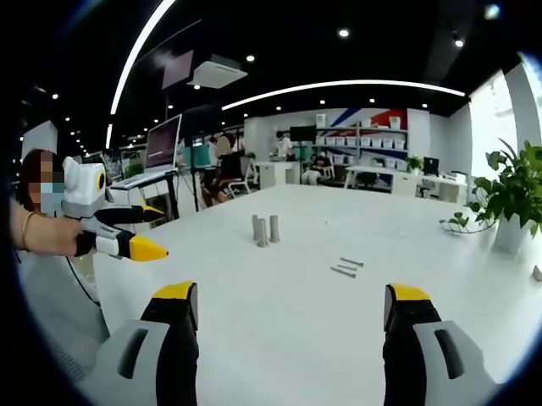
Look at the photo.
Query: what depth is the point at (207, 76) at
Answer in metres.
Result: around 2.408 m
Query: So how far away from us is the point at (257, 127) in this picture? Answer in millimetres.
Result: around 5916 mm
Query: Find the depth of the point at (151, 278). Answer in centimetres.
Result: around 25.8 cm
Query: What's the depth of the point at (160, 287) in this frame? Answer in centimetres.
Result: around 24.3 cm
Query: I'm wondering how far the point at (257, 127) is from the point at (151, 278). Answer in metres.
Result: around 6.415 m
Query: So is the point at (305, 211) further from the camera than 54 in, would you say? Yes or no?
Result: no
